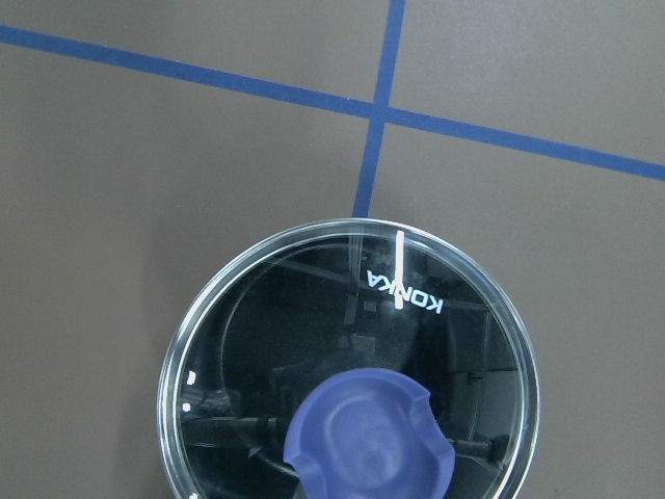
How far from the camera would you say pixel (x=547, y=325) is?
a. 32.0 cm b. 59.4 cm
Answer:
a
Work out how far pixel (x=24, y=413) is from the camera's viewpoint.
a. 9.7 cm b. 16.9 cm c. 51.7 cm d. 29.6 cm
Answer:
d
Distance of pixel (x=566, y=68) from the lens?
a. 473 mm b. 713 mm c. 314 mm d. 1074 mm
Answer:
c
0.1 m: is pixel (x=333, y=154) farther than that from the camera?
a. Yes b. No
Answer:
a
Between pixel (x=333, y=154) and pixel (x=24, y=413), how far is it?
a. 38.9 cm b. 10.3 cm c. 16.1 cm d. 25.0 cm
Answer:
d
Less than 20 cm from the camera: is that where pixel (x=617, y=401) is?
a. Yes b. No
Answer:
b
